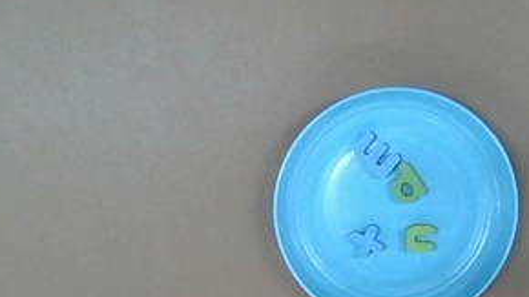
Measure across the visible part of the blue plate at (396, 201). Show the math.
Physical size ≈ 19.9 cm
Opposite edges: (274, 208), (517, 208)
Apparent size = 517 − 274 = 243 px
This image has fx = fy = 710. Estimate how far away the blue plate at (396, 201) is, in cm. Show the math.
Distance from the camera = focal length × physical size / apparent size = 710 × 19.9 / 243 = 58.1 cm
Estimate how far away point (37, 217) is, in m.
0.617
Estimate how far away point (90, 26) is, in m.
0.585
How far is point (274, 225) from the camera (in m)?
0.584
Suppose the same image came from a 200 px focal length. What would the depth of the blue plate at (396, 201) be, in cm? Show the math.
Distance from the camera = focal length × physical size / apparent size = 200 × 19.9 / 243 = 16.4 cm
